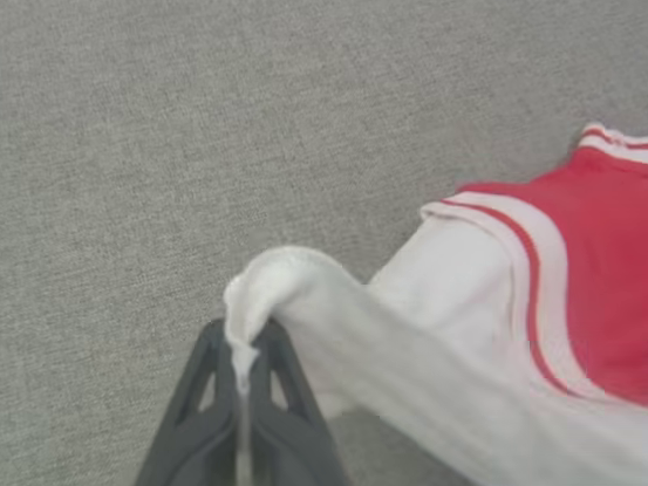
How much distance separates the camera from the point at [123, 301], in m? Its depth is about 0.183 m.
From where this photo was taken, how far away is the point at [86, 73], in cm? 23.6 cm.
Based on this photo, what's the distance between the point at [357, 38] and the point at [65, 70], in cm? Straight line: 12.4 cm.
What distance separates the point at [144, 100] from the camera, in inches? Approximately 9.0 in.
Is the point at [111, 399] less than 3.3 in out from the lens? No.
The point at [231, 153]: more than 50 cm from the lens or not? No.
